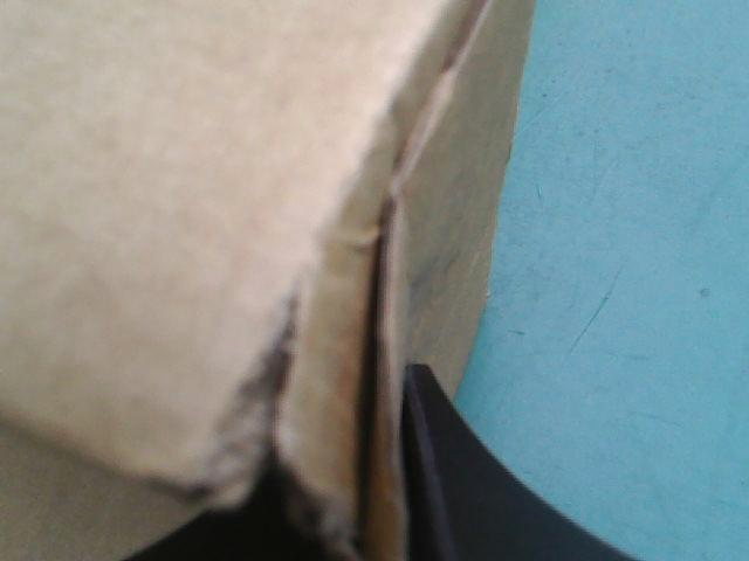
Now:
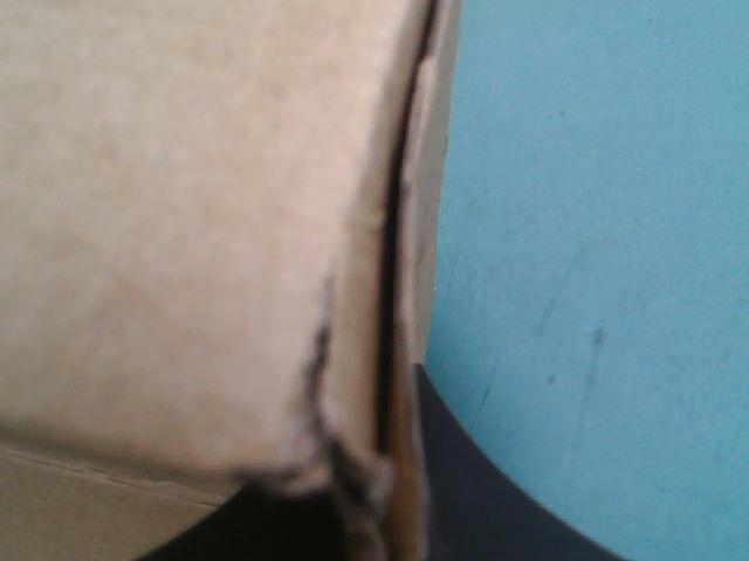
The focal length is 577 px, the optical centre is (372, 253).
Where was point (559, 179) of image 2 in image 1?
[733, 54]
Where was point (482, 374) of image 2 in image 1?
[601, 274]
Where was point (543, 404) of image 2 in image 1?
[690, 326]
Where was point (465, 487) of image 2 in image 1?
on the gripper
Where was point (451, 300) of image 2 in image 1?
[566, 177]
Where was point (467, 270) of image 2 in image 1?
[594, 144]
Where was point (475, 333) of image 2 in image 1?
[596, 221]
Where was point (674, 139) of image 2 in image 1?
out of view
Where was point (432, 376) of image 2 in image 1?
[528, 271]
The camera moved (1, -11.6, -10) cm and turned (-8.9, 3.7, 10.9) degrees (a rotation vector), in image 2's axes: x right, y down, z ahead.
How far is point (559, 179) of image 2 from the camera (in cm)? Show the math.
Same point in image 1: (733, 54)
Lens distortion: small
With the camera's turn undone = (733, 54) rotated by (8.9, -3.7, -10.9) degrees = (655, -109)
Shift in y = -109 − 179 = -288 px
Pixels from centre = -109 − 253 = -362 px
Depth = (focal length × move down − pixels from centre × move ahead) / shift = (577 × (-11.6) − (-362) × (-10)) / (-288) = (-6693.2 − 3620) / (-288) = -10313.2 / (-288) = 35.8 cm
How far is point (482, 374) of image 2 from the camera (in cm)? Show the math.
Same point in image 1: (601, 274)
Lens distortion: small
With the camera's turn undone = (601, 274) rotated by (8.9, -3.7, -10.9) degrees = (553, 145)
Shift in y = 145 − 374 = -229 px
Pixels from centre = 145 − 253 = -108 px
Depth = (focal length × move down − pixels from centre × move ahead) / shift = (577 × (-11.6) − (-108) × (-10)) / (-229) = (-6693.2 − 1080) / (-229) = -7773.2 / (-229) = 33.9 cm
